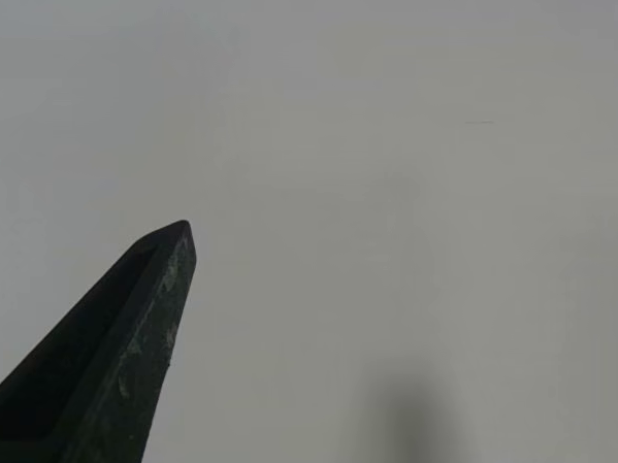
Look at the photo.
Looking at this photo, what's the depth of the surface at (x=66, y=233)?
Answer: 25.1 cm
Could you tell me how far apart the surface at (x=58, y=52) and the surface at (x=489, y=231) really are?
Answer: 23.2 cm
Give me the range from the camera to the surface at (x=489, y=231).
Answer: 24.8 cm
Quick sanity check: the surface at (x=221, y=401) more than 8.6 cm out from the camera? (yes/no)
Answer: Yes
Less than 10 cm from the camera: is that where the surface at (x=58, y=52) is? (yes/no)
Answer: No
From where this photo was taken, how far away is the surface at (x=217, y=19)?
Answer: 37.1 cm
